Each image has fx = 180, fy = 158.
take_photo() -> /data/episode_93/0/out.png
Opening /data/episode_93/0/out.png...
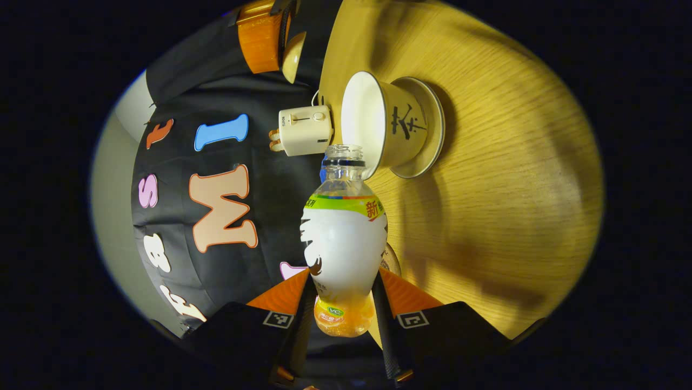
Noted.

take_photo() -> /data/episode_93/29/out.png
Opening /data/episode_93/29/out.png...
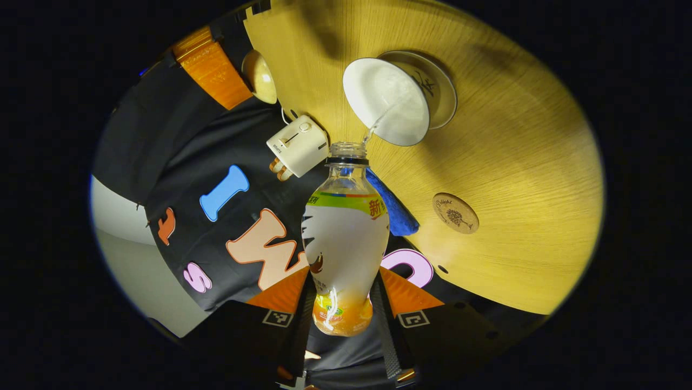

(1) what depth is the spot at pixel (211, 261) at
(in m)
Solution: 0.52
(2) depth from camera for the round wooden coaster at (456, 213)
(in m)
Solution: 0.28
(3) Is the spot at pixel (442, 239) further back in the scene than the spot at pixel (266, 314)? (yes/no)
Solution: Yes.
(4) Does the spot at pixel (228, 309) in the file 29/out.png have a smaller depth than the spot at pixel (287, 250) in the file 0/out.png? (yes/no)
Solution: Yes.
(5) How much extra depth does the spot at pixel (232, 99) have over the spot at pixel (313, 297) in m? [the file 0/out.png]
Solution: 0.43
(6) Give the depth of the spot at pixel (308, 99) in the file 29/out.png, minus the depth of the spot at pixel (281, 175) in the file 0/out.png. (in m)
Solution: -0.29
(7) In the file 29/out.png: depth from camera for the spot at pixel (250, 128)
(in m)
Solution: 0.60
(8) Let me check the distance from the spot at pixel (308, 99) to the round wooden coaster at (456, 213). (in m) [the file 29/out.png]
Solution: 0.47
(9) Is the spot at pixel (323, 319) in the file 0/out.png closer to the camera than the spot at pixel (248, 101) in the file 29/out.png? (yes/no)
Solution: Yes.
